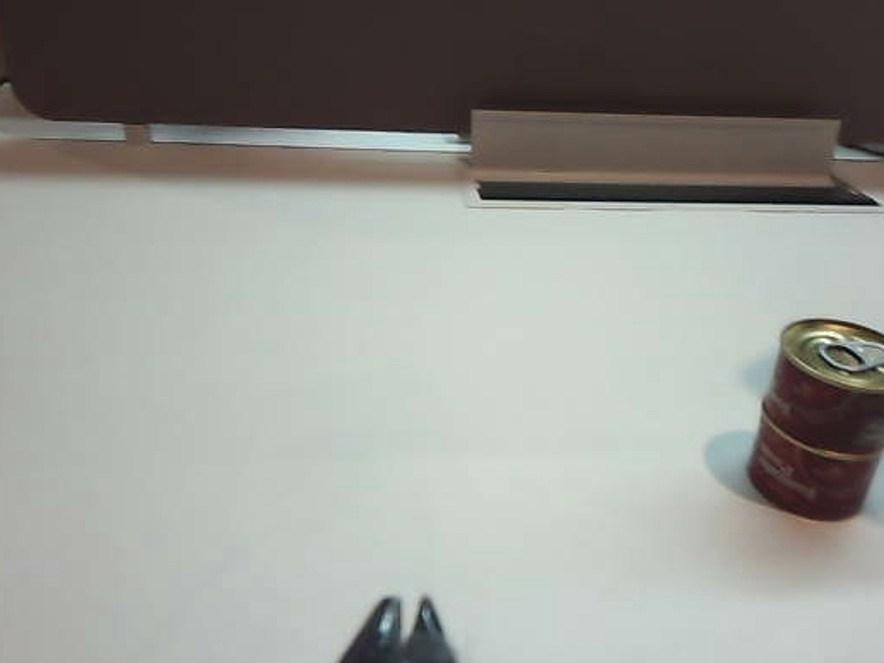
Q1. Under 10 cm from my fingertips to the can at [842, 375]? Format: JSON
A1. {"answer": false}

